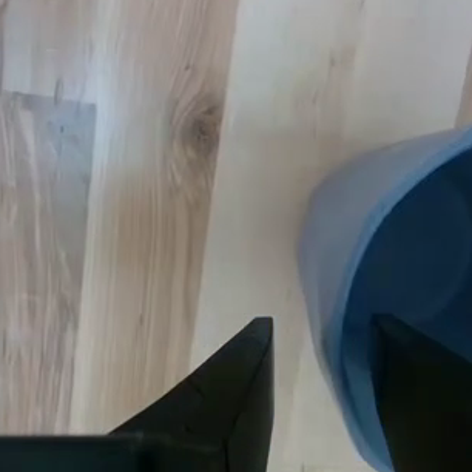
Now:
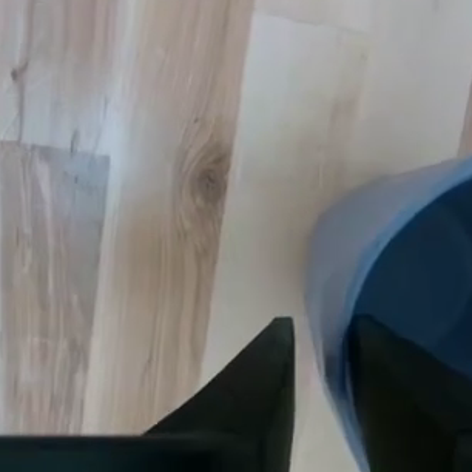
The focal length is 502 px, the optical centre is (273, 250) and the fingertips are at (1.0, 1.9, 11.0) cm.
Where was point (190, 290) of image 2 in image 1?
[182, 248]
